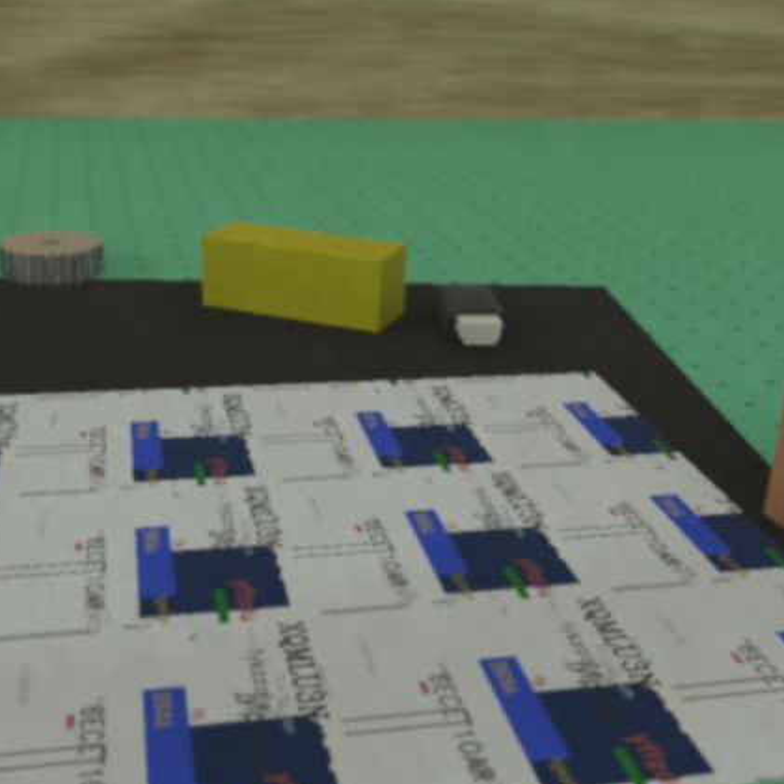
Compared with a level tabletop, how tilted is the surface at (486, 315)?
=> About 11°
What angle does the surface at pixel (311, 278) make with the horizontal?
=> About 90°
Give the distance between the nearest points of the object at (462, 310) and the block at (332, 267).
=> About 12 millimeters
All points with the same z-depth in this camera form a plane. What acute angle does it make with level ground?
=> About 69°
